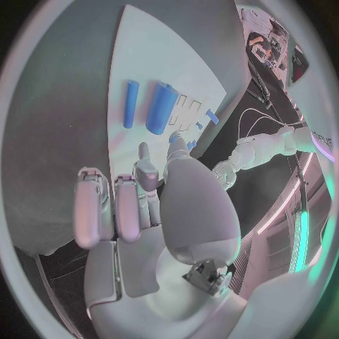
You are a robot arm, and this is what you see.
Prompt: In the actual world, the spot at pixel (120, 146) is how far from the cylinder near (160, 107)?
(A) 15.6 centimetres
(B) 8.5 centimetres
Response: B

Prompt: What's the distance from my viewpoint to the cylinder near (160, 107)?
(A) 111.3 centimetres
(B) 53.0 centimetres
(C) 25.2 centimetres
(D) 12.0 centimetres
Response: D

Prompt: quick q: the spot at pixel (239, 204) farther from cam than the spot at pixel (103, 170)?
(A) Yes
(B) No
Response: A

